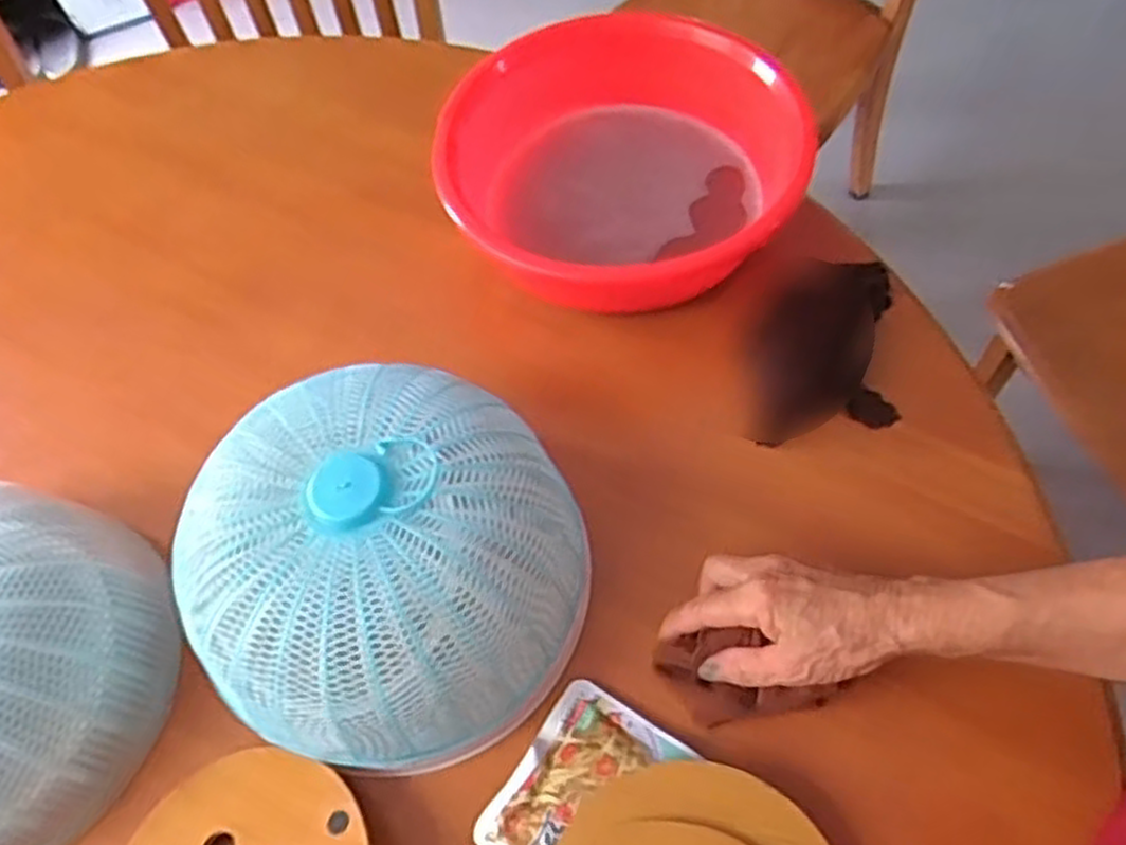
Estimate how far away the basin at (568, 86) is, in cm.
64.8
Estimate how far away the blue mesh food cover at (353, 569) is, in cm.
49.4
